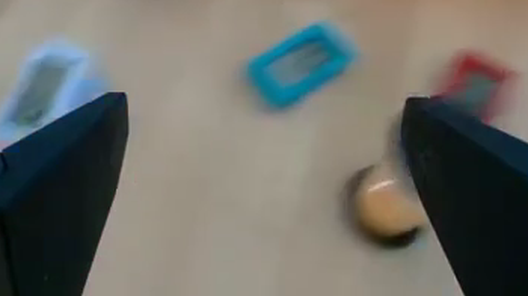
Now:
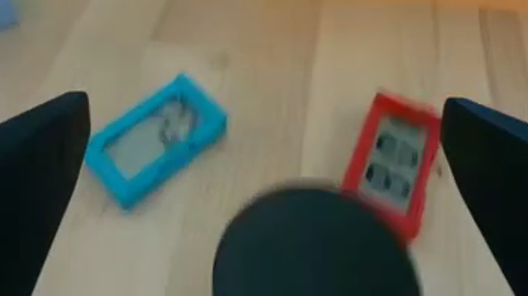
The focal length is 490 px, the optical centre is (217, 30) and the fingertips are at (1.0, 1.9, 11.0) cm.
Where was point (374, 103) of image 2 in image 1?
[459, 59]
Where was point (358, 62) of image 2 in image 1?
[447, 26]
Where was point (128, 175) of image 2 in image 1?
[282, 86]
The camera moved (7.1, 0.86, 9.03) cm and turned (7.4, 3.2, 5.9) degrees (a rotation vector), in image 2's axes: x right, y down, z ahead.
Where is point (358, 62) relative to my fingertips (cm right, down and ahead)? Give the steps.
Same point in image 1: (447, 26)
Lens distortion: small
Corrected for the turn = (447, 26) rotated by (-7.4, -3.2, -5.9) degrees = (417, 67)
Parallax in x = 417 - 358 = 59 px
Pixels from centre = 417 - 217 = 200 px
Depth = (focal length * move right - pixels from centre * move ahead) / parallax = (490 * 7.1 - 200 * 9.03) / 59 = (3479 - 1806) / 59 = 1673 / 59 = 28.4 cm
Right of the camera = (x - centre x) * depth / focal length = (358 - 217) * 28.4 / 490 = 8.2 cm
Down from the camera = (y - centre y) * depth / focal length = (62 - 30) * 28.4 / 490 = 1.9 cm
Offset = (right, down, depth) - fingertips = (8.2, 1.9, 28.4) - (1.0, 1.9, 11.0) = (7.2, 0.0, 17.4) cm
Between the fingers? no
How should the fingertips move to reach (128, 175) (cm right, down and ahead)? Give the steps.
Same point in image 1: (282, 86)
Lens distortion: small
Corrected for the turn = (282, 86) rotated by (-7.4, -3.2, -5.9) degrees = (264, 145)
Parallax in x = 264 - 128 = 136 px
Pixels from centre = 264 - 217 = 47 px
Depth = (focal length * move right - pixels from centre * move ahead) / parallax = (490 * 7.1 - 47 * 9.03) / 136 = (3479 - 424.41) / 136 = 3054.59 / 136 = 22.5 cm
Right of the camera = (x - centre x) * depth / focal length = (128 - 217) * 22.5 / 490 = -4.1 cm
Down from the camera = (y - centre y) * depth / focal length = (175 - 30) * 22.5 / 490 = 6.7 cm
Offset = (right, down, depth) - fingertips = (-4.1, 6.7, 22.5) - (1.0, 1.9, 11.0) = (-5.1, 4.8, 11.5) cm
Between the fingers? no
